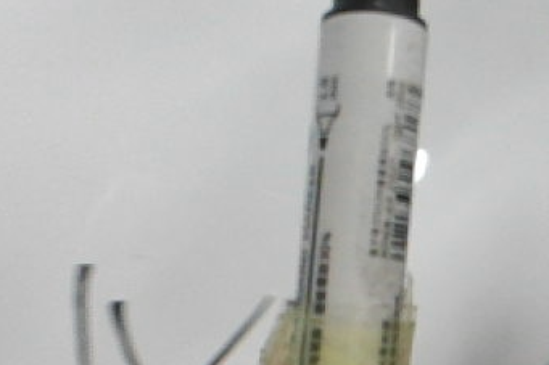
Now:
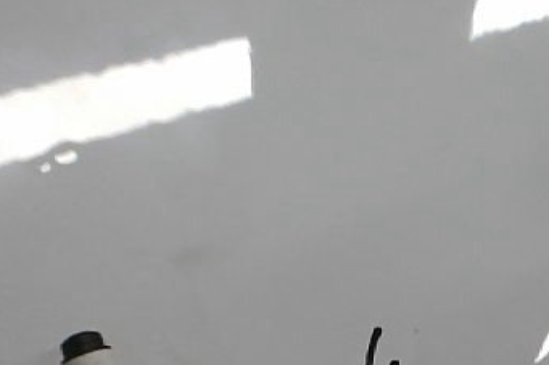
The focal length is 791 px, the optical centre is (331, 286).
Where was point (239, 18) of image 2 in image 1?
out of view
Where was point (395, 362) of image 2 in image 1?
[119, 303]
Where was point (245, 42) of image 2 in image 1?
out of view
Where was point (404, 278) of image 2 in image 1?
[116, 194]
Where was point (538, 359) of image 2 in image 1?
hidden
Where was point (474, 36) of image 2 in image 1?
out of view
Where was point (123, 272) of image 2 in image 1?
out of view
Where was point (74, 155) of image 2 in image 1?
out of view
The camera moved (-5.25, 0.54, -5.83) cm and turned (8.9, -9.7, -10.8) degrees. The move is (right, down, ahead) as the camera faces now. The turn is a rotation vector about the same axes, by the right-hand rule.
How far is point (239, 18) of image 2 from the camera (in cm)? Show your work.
In image 1: out of view, so can't triangulate
Depth by eye ~ 32.7 cm
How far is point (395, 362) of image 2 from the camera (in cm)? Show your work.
In image 1: (119, 303)
Lens distortion: small
Without the rotation = (119, 303) rotated by (-8.9, 9.7, 10.8) degrees = (245, 397)
Shift in x = 245 - 395 = -150 px
Pixels from centre = 245 - 331 = -86 px
Depth = (focal length * move right - pixels from centre * move ahead) / shift = (791 * (-5.25) - (-86) * (-5.83)) / (-150) = (-4152.75 - 501.38) / (-150) = -4654.13 / (-150) = 31.0 cm
